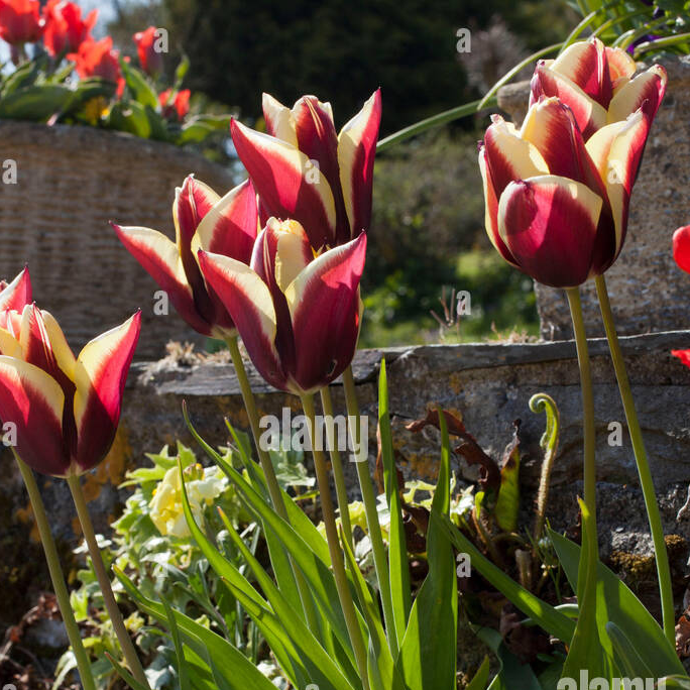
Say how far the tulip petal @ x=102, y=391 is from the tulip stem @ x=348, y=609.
~12.0 centimeters.
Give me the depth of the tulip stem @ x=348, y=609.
~57.6 centimeters.
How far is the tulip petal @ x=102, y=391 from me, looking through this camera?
~56.1 centimeters.
